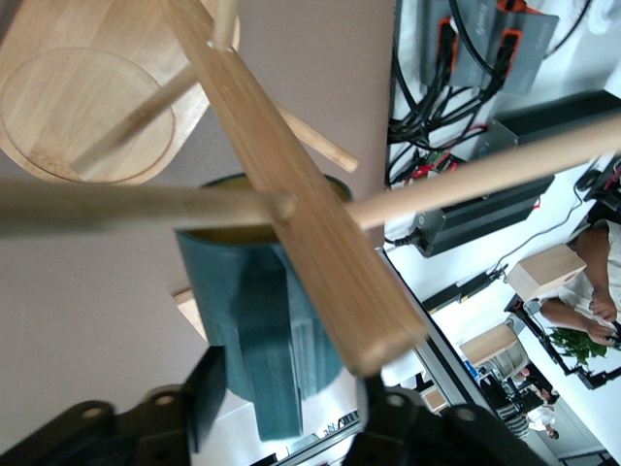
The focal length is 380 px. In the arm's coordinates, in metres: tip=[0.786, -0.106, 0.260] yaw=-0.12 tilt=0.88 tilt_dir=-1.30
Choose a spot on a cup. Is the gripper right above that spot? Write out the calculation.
Cup: pixel (252, 321)
Spot straight below the gripper: (289, 379)
Offset right in the picture ~ -0.006 m
Offset up in the picture ~ 0.045 m
Picture right, in the arm's axes = (cos(yaw), sin(yaw)) = (cos(-0.12), sin(-0.12)) = (0.993, -0.120)
Picture up, in the arm's axes = (-sin(yaw), cos(yaw)) = (0.120, 0.993)
Move = offset right * picture right + offset up * picture up = -0.006 * (0.993, -0.120) + 0.045 * (0.120, 0.993) = (-0.001, 0.045) m
New position = tip + move = (0.786, -0.106) + (-0.001, 0.045) = (0.785, -0.061) m
Length of the move = sqrt((-0.001)**2 + 0.045**2) = 0.045 m
Lined up (within 0.02 m)? 0.045 >= 0.02, so no
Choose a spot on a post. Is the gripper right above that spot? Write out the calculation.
Post: pixel (291, 194)
Spot straight below the gripper: (289, 379)
Offset right in the picture ~ 0.018 m
Offset up in the picture ~ 0.083 m
Picture right, in the arm's axes = (cos(yaw), sin(yaw)) = (cos(-0.12), sin(-0.12)) = (0.993, -0.120)
Picture up, in the arm's axes = (-sin(yaw), cos(yaw)) = (0.120, 0.993)
Move = offset right * picture right + offset up * picture up = 0.018 * (0.993, -0.120) + 0.083 * (0.120, 0.993) = (0.028, 0.080) m
New position = tip + move = (0.786, -0.106) + (0.028, 0.080) = (0.814, -0.026) m
Length of the move = sqrt(0.028**2 + 0.080**2) = 0.085 m
Lined up (within 0.02 m)? 0.085 >= 0.02, so no
